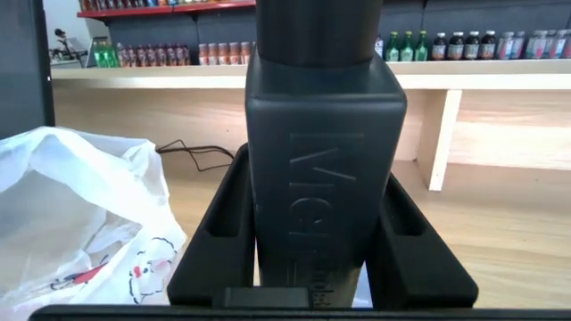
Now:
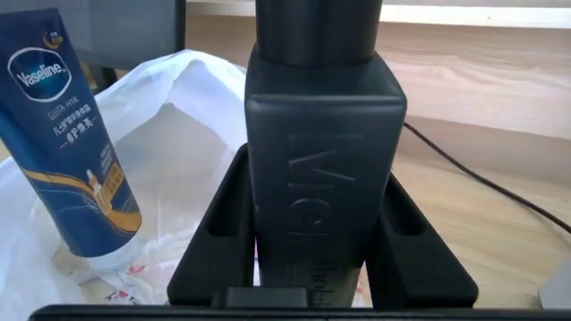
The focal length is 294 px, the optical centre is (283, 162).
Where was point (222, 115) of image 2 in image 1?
[71, 176]
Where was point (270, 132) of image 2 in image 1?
on the gripper
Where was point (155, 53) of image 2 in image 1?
[30, 131]
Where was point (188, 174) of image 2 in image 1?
[60, 227]
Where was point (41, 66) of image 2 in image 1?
out of view
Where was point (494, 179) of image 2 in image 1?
hidden
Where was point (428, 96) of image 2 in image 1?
hidden
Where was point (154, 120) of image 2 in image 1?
[19, 187]
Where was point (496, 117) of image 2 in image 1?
hidden
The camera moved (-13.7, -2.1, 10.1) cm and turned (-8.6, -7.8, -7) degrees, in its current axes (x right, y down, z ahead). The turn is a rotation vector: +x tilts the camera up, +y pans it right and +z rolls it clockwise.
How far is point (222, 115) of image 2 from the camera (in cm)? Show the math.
Same point in image 1: (71, 176)
Lens distortion: small
Corrected for the turn = (71, 176) rotated by (8.6, 7.8, 7) degrees = (127, 111)
Shift in x = 127 - 222 = -95 px
Pixels from centre = 127 - 283 = -156 px
Depth = (focal length × move right - pixels from centre × move ahead) / shift = (294 × (-13.7) - (-156) × 10.1) / (-95) = (-4027.8 - (-1575.6)) / (-95) = -2452.2 / (-95) = 25.8 cm
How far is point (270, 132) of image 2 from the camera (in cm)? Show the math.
Same point in image 1: it moves with the camera, so can't triangulate
Depth by eye ≈ 6.2 cm
